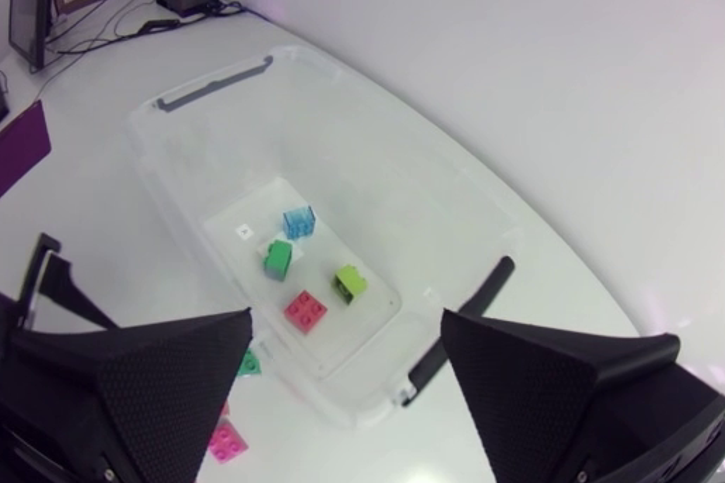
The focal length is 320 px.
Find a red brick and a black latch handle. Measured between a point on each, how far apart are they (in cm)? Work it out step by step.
Red brick: pixel (304, 309), depth ≈ 30.9 cm
Black latch handle: pixel (487, 287), depth ≈ 17.4 cm
Gap across the image ≈ 13.2 cm
Depth gap = 30.9 - 17.4 = 13.5 cm
Straight-line distance = sqrt(gap across the image^2 + depth gap^2) = sqrt(13.2^2 + 13.5^2) = 18.9 cm
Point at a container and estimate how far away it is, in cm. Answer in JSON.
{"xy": [337, 111], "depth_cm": 28.3}
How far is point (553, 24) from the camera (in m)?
0.29
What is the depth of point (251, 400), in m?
0.28
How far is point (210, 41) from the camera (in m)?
0.56
